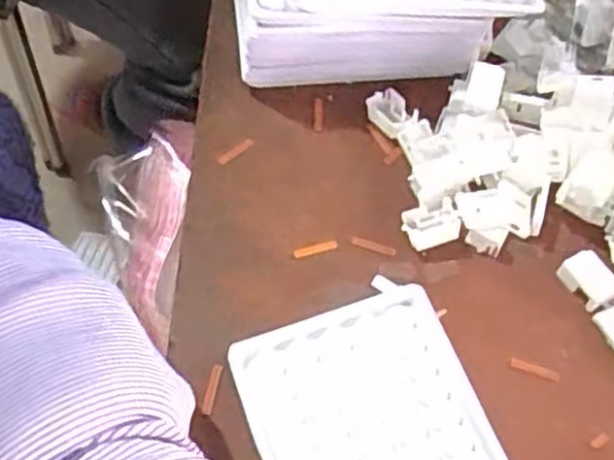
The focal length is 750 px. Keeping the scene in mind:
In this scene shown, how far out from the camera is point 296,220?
378 millimetres

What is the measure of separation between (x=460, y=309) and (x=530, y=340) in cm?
3.6

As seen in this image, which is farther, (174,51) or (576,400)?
(174,51)

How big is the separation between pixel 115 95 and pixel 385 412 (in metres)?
0.802

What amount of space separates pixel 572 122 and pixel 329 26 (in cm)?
13.8

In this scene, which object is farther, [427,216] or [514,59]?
[514,59]

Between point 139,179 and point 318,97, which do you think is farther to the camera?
point 139,179

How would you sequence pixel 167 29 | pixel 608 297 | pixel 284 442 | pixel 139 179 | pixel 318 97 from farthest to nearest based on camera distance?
pixel 139 179
pixel 167 29
pixel 318 97
pixel 608 297
pixel 284 442

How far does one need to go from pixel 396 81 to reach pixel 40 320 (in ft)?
0.804

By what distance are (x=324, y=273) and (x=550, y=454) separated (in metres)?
0.128

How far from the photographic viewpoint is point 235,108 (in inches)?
16.14

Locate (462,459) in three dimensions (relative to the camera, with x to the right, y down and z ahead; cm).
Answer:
(6.6, 9.6, 32.1)

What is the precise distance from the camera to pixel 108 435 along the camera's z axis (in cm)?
24.5

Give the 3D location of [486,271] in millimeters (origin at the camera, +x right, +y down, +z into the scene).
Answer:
(89, 20, 374)

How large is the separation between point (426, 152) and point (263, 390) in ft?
0.494

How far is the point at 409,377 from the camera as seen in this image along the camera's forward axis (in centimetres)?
33.6

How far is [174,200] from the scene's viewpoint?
2.886ft

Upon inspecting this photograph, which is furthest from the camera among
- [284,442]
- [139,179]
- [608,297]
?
[139,179]

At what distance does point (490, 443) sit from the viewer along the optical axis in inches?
12.88

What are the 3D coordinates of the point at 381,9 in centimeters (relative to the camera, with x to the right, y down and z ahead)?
(3.7, -11.2, 37.0)

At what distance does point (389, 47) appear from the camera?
1.302 feet

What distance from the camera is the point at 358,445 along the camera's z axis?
319mm

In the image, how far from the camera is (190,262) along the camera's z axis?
365 millimetres
